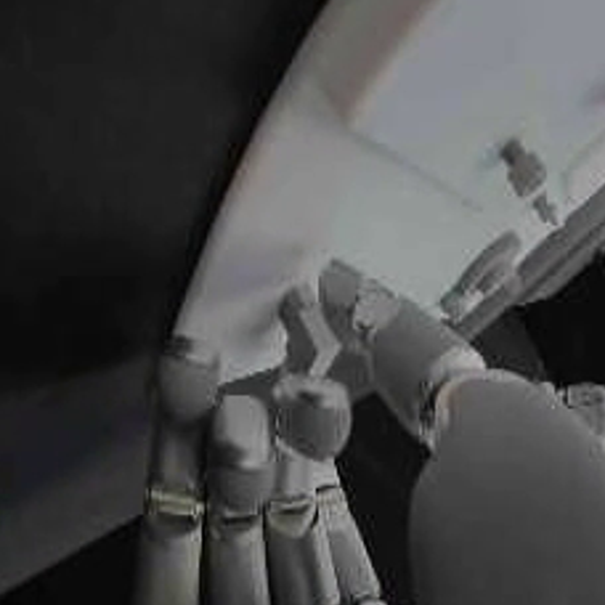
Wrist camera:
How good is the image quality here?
The image is soft and low in detail, with muted colours and dark areas.
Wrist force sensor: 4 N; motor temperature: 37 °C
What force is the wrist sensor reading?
4 N
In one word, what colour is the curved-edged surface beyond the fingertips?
White
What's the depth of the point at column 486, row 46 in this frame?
about 7.0 cm
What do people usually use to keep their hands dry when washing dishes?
Rubber gloves
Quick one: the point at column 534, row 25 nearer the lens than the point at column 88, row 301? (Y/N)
Y
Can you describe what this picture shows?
A grey robot hand with jointed fingers reaches towards a pale, curved-edged surface that has some small grey parts near its far side, with dark areas around it.
